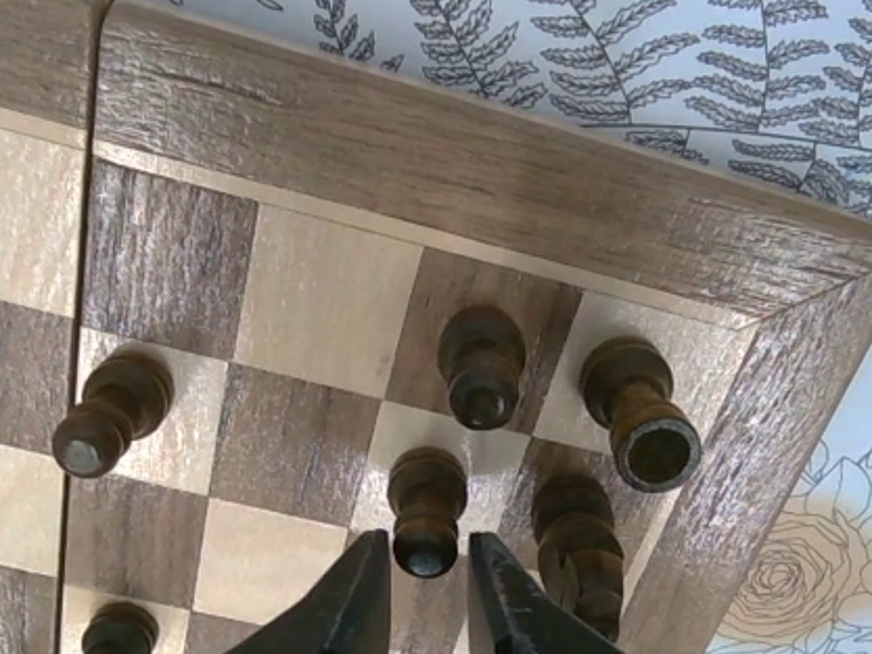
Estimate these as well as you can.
Along the line the hand is pointing, how far ahead of the fingertips does the dark pawn @ (425, 500) lie?
Answer:
0.4 in
Tell me how far into the scene the board @ (446, 149) sits, measured from the camera.
Answer:
5.3 in
Is the board @ (446, 149) within 1 in of the gripper's line of approach? (yes/no)
Answer:
no
